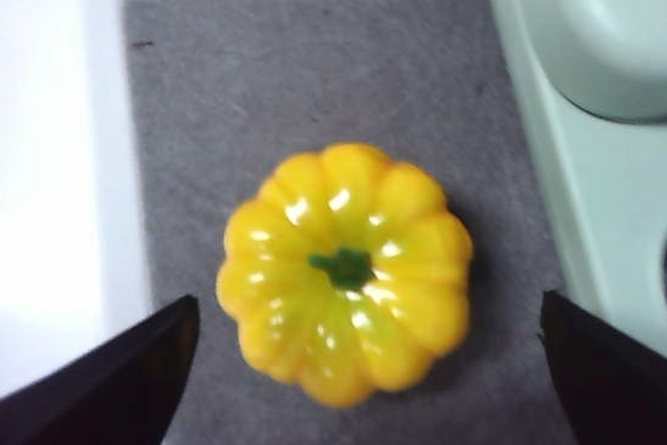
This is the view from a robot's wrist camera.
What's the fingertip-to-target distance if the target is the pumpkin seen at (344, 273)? about 34 millimeters
